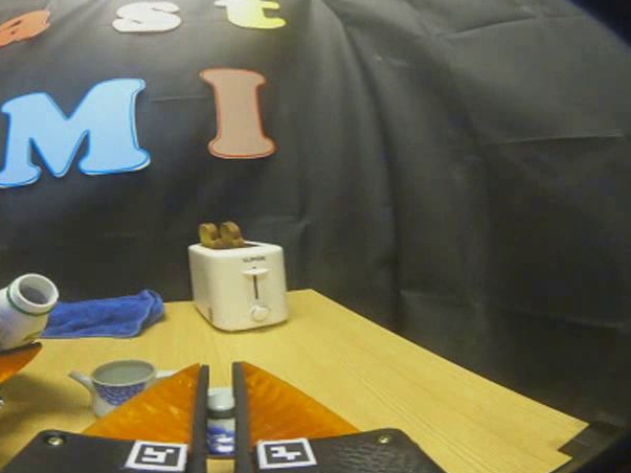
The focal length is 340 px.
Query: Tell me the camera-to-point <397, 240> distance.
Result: That's 75.8 cm.
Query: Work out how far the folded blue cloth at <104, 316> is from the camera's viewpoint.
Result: Maybe 48.3 cm.
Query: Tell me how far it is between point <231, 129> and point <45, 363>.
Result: Best guess: 67.2 cm.
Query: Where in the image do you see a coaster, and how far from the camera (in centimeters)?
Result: The camera can't see the coaster from here.
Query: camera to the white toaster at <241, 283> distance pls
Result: The depth is 50.0 cm.
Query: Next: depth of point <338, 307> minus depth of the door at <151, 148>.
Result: I can't see the door here.
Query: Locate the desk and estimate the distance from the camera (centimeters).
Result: <364, 384>, 34.5 cm
